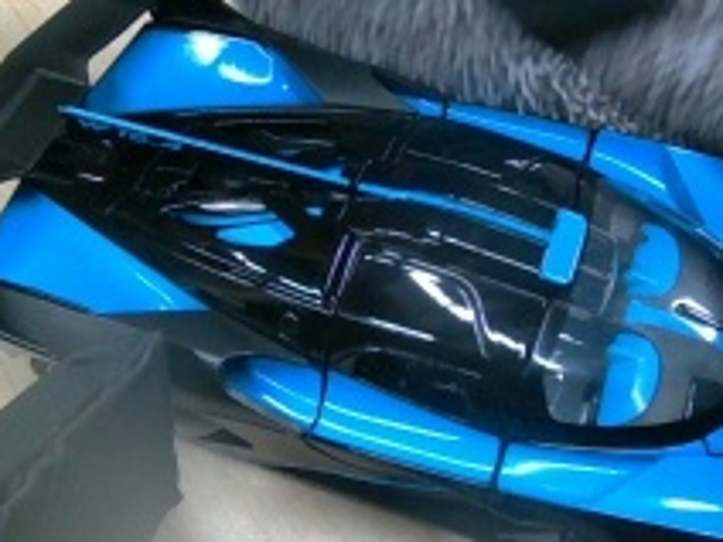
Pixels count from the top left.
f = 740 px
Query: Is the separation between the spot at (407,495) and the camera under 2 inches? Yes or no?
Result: No.
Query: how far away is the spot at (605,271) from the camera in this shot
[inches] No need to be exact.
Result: 4 inches.
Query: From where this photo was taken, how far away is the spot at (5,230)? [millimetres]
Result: 104 millimetres.
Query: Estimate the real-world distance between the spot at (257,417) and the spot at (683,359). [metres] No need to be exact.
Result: 0.06 metres.
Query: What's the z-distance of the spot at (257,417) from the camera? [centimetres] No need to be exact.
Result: 10 centimetres.
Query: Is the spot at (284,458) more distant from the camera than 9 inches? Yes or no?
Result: No.
